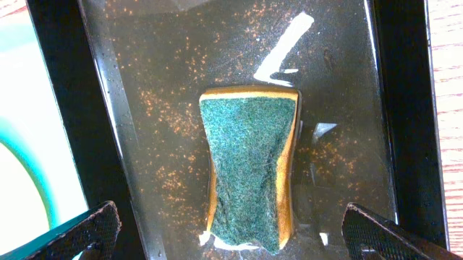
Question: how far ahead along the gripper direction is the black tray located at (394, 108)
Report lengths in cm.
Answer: 4.9 centimetres

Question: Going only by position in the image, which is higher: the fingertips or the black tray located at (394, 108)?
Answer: The black tray located at (394, 108)

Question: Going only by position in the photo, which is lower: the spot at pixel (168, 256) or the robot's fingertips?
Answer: The spot at pixel (168, 256)

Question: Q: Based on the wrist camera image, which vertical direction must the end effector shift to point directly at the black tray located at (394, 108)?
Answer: Up

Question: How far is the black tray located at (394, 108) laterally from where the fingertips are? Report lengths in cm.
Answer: 9.0 centimetres right

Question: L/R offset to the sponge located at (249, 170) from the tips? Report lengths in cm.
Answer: 1.1 centimetres right

